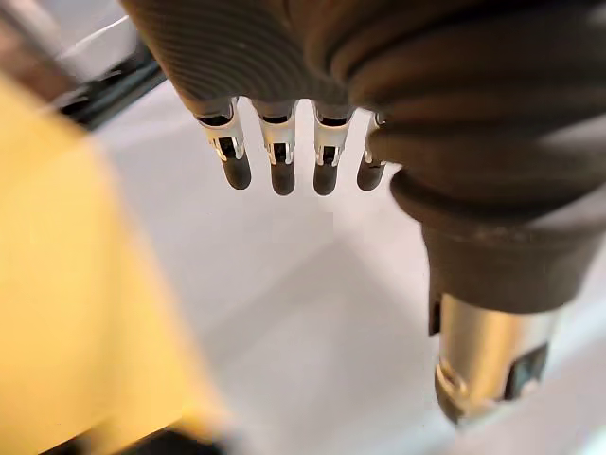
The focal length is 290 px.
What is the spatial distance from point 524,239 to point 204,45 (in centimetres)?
8.4

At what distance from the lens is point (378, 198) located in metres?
0.62

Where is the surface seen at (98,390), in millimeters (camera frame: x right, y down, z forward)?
(-128, 93, 173)

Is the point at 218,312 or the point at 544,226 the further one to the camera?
the point at 218,312

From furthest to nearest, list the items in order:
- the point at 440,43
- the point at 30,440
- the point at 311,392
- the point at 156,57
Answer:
1. the point at 311,392
2. the point at 30,440
3. the point at 156,57
4. the point at 440,43

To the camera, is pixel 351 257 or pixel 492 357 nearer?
pixel 492 357

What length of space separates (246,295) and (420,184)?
0.57 metres

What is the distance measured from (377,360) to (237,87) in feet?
1.81

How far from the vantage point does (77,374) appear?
16.6 cm

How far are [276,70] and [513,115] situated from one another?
0.182 feet

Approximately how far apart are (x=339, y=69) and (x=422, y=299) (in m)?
0.56

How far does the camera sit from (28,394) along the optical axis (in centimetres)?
13.7

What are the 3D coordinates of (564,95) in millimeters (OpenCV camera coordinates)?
(39, -22, 44)

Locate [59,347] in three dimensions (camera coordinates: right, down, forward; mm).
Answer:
(-146, 64, 165)

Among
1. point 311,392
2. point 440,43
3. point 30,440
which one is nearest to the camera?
point 440,43

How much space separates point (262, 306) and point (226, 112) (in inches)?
20.11

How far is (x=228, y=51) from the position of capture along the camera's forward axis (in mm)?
71

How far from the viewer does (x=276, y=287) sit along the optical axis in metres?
0.59

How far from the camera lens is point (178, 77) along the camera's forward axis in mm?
82

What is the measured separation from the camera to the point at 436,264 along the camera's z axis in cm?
5.9

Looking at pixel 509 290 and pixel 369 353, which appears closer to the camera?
pixel 509 290

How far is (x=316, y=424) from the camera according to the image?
51.7 cm

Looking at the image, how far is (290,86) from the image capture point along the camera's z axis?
0.263ft
